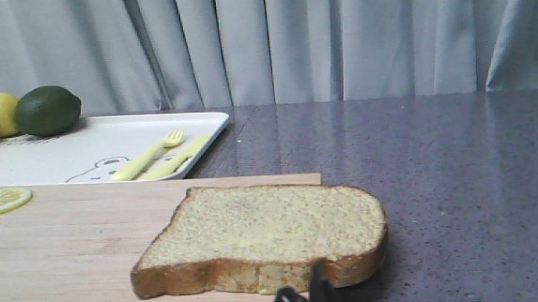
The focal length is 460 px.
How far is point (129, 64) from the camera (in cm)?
74.6
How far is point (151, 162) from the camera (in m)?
0.514
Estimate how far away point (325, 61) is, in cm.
73.5
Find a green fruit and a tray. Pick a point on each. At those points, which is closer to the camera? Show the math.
Green fruit: at (49, 111), depth ~ 62.3 cm
Tray: at (82, 156), depth ~ 55.7 cm
Depths: 55.7 < 62.3
Closer to the camera: tray
